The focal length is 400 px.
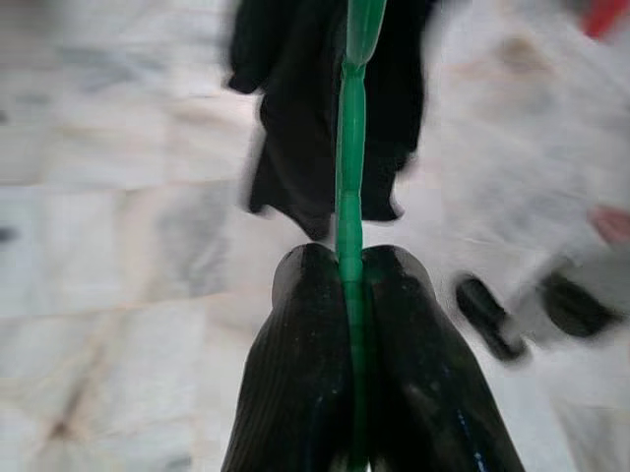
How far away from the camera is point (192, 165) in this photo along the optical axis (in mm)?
883

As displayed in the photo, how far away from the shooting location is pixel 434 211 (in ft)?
2.884

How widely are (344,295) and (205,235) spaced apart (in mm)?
827

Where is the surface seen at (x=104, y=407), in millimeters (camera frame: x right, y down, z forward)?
(-433, 348, 791)

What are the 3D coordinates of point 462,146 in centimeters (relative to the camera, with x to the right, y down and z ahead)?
(32.6, -20.4, 91.1)

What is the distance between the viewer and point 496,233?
87.7 cm

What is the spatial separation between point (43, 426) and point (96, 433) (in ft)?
0.354

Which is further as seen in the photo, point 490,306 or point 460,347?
point 490,306

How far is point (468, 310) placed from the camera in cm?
82.0

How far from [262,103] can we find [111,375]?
0.765m

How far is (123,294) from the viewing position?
83.6 centimetres

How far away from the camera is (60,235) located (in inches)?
33.65

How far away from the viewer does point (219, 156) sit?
0.888 m

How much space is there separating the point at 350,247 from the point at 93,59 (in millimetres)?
1082

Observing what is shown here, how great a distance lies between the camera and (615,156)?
0.918 m

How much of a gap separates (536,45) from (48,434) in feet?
4.547

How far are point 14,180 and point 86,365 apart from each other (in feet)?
1.446

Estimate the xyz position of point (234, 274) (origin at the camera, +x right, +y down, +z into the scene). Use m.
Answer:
(-0.182, 0.085, 0.846)

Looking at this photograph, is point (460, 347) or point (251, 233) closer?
point (460, 347)

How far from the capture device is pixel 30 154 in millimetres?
882

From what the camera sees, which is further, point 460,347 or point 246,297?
point 246,297
